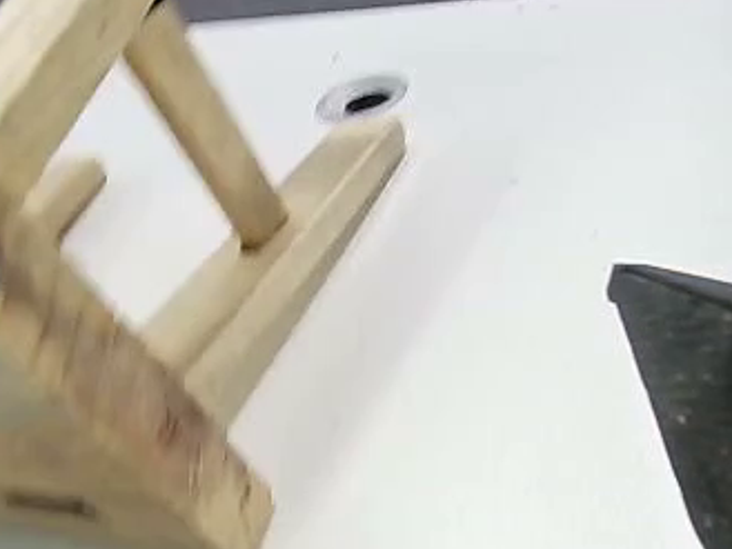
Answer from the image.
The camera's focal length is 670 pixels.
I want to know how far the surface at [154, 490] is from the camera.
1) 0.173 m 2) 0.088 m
1) 0.173 m
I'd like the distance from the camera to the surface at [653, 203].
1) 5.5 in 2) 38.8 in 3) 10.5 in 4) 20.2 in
3) 10.5 in
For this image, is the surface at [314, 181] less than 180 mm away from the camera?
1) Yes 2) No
2) No
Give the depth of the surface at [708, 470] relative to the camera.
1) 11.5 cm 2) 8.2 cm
2) 8.2 cm
